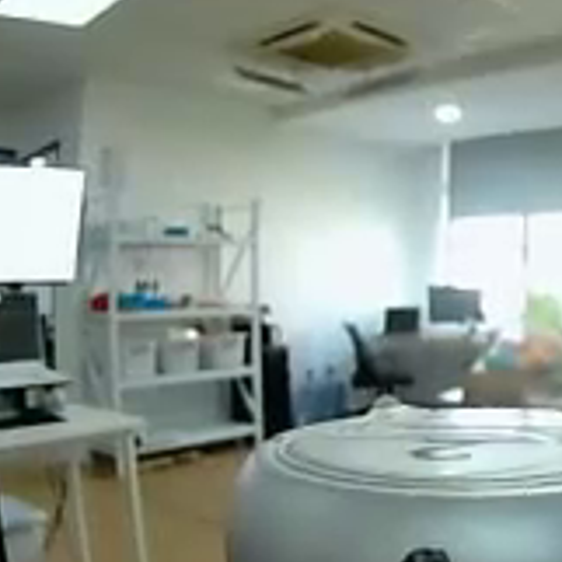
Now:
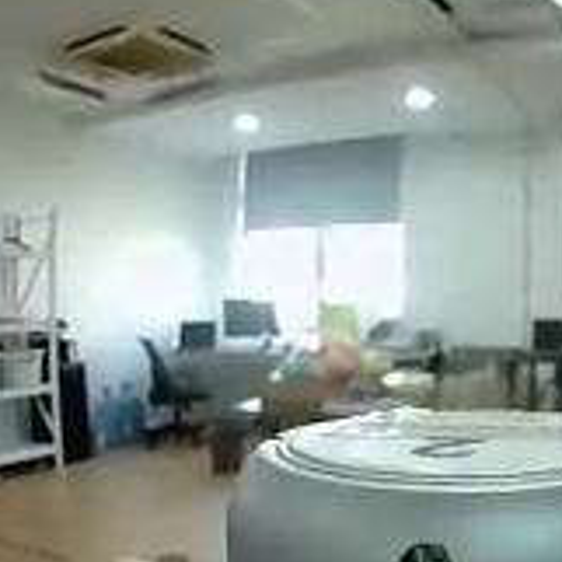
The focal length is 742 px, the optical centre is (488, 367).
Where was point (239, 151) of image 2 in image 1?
[441, 141]
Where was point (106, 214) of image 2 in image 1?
[309, 203]
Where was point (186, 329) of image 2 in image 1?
[391, 315]
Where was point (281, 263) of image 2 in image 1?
[487, 250]
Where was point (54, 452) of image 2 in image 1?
[254, 431]
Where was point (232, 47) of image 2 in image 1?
[428, 39]
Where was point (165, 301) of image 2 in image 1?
[371, 287]
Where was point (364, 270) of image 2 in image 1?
out of view
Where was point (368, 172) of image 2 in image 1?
out of view
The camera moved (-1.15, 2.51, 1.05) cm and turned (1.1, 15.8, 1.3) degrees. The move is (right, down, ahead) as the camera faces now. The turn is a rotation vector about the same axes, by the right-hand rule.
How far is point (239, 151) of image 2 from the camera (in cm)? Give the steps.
Match in image 1: (441, 141)
Lens distortion: too large to triangulate
Estimated depth: about 562.6 cm
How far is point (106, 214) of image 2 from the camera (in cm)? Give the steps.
Match in image 1: (309, 203)
Lens distortion: too large to triangulate
Estimated depth: about 498.8 cm
